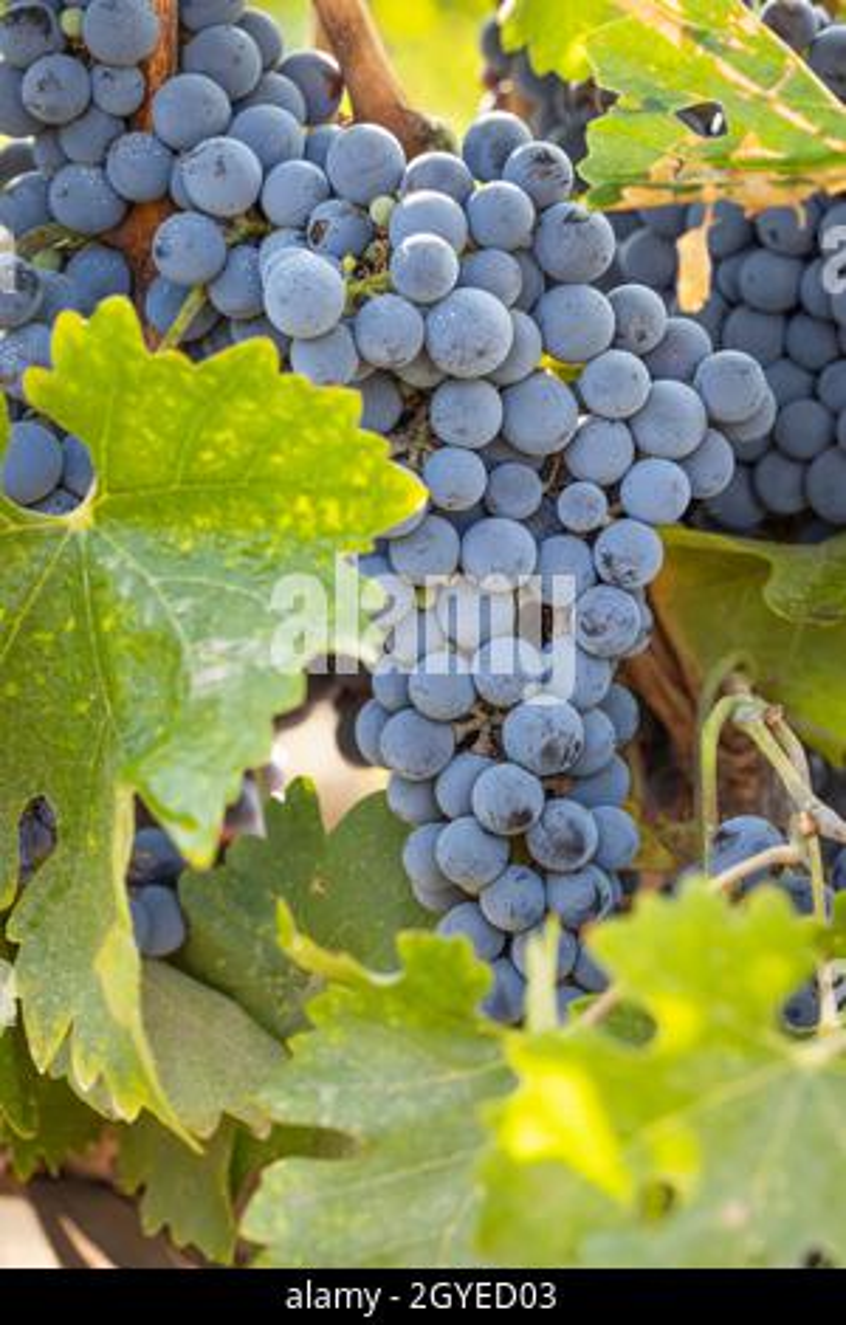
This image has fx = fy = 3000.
1. Quick check: the blue grape at <305, 297> wider than 3 cm? (Y/N)
N
2. What is the direct line distance between the blue grape at <305, 297> and the grape cluster at <506, 511>? Give it in cm. A rough figure will do. Just the number.
6
